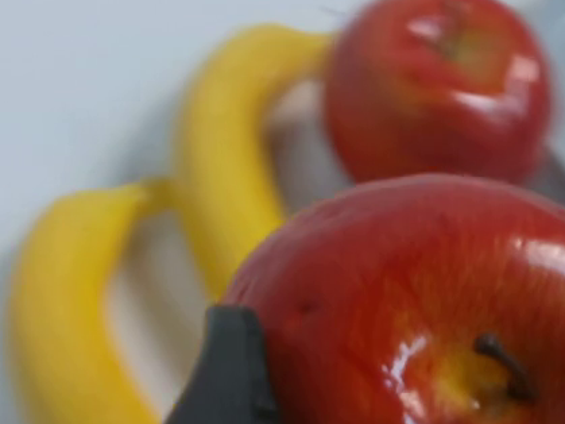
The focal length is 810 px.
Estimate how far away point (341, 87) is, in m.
0.274
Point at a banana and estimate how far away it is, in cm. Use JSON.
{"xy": [229, 208], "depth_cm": 27.4}
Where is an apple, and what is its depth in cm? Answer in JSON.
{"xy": [436, 76], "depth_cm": 25.4}
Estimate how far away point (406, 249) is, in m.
0.108
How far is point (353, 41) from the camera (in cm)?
27.3
